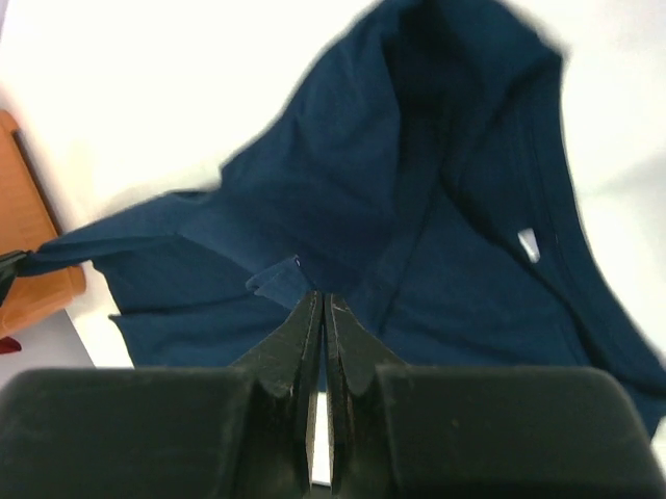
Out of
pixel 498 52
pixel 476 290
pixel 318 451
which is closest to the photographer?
pixel 498 52

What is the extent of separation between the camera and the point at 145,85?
16.10 inches

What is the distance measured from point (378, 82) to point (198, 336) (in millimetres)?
370

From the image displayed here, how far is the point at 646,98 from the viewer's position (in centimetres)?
18.4

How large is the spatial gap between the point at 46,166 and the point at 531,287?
69.4cm

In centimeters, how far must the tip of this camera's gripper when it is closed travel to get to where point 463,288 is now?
14.7

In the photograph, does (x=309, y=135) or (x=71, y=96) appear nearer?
(x=309, y=135)

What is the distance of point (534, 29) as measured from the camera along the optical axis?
20.1cm

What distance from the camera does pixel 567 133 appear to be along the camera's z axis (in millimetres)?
207

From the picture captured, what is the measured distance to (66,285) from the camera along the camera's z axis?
26.01 inches

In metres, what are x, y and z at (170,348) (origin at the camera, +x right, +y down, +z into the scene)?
(-0.212, 0.133, 0.539)

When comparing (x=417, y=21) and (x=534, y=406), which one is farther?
(x=417, y=21)

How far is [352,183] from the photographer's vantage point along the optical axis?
292 mm

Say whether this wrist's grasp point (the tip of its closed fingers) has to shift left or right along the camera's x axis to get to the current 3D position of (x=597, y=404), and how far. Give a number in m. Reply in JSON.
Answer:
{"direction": "right", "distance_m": 0.024}

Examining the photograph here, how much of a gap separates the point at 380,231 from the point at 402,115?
80 millimetres

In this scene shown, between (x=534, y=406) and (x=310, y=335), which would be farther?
(x=310, y=335)

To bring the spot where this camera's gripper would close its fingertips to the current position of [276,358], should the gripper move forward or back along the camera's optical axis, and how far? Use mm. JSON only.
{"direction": "back", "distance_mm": 65}

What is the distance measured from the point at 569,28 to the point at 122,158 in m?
0.464

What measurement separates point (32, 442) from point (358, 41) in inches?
10.50

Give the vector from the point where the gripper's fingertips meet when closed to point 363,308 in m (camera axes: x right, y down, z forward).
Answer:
(0.029, 0.029, 0.174)

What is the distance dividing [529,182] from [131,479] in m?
0.239

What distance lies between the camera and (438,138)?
0.248m

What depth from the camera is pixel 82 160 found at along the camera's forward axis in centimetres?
54.7

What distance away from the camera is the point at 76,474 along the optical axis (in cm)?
2.8

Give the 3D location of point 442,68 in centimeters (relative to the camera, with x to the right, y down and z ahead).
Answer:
(6.4, -10.3, 23.2)

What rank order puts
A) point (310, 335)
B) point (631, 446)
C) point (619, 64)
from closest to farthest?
point (631, 446), point (310, 335), point (619, 64)

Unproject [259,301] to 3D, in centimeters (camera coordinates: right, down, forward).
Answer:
(-7.2, 5.4, 41.2)
